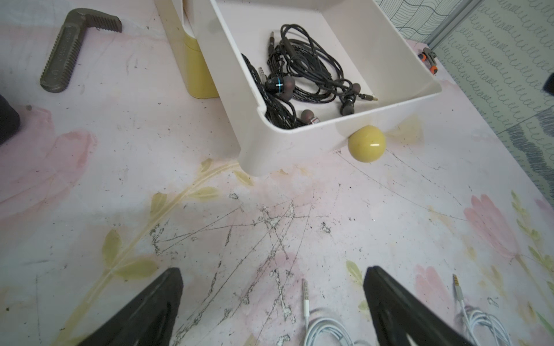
The remaining forward travel before the fingers are even with the white drawer located at (351, 26) is 23 cm.
Laterally, the white drawer located at (351, 26) lies away from the gripper tips by 10 cm to the right.
In the camera picture, the vertical way to aim at the white drawer located at (351, 26) is up.
